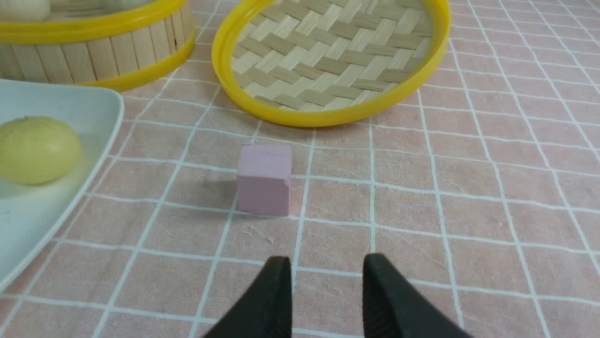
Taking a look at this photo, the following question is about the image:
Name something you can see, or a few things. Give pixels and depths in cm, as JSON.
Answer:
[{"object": "yellow bun", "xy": [37, 149], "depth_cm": 26.8}, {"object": "basket wall", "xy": [102, 51], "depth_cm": 36.1}]

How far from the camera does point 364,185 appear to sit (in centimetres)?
31.6

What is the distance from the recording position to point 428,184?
0.323m

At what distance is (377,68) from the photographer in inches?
15.37

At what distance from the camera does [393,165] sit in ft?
1.102

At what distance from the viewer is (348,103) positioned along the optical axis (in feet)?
1.195

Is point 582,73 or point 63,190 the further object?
point 582,73

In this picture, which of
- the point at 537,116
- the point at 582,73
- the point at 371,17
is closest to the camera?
the point at 537,116

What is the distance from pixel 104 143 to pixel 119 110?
2.8 centimetres

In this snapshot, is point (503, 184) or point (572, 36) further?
point (572, 36)

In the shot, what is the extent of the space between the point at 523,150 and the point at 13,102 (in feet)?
1.391

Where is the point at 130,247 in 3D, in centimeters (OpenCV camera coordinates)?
(-11.1, 4.4, 26.4)

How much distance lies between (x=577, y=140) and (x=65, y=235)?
41.2cm

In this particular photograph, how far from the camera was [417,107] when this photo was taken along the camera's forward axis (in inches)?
15.87

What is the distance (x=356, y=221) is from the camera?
290 millimetres

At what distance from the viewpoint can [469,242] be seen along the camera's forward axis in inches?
11.15

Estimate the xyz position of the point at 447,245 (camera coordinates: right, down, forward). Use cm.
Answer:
(9.1, 4.5, 28.1)

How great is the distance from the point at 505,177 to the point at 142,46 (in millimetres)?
328
